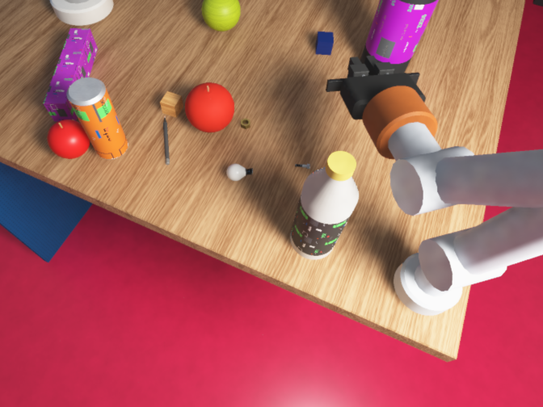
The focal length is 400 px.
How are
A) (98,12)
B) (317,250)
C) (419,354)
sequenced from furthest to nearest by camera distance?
(419,354) → (98,12) → (317,250)

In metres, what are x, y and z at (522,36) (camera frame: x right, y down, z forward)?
(1.347, -0.900, 2.231)

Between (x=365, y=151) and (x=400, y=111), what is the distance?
0.728ft

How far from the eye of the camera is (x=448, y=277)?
44.5 cm

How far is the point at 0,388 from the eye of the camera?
122.7 centimetres

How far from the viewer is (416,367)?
4.466 feet

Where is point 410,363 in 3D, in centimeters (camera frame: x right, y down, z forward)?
(46.2, 53.8, 136.4)

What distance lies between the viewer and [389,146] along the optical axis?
477 mm

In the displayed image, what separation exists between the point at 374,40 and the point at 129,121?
17.87 inches

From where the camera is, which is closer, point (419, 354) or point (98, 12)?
point (98, 12)

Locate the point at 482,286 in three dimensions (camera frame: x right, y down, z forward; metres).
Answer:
(0.777, 0.305, 1.518)

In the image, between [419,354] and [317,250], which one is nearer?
[317,250]

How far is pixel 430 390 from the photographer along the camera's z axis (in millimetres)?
1329

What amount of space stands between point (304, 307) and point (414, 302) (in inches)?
36.80

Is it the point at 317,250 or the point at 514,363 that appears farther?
the point at 514,363

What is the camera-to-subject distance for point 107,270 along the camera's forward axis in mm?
1439

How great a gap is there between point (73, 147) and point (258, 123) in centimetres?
30.4

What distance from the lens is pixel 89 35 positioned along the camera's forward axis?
718 millimetres

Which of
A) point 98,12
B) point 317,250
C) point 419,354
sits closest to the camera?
point 317,250

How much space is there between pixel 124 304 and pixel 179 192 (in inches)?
36.86

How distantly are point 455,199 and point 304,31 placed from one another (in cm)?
56.5

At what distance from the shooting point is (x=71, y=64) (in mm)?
673

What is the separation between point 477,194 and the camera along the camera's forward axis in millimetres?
363
